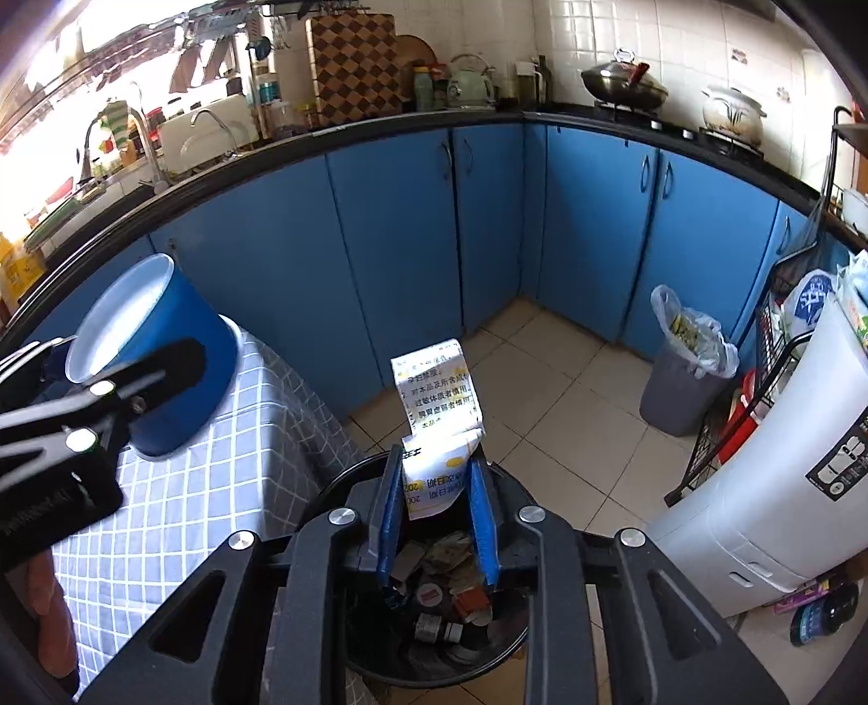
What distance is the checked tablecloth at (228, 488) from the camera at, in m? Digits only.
0.214
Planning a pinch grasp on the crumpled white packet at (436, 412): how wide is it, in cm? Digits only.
2.7
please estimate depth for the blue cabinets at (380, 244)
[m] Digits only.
0.767
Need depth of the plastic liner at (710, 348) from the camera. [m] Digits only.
0.662
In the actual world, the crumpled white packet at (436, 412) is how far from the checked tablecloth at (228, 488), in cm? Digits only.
19.9
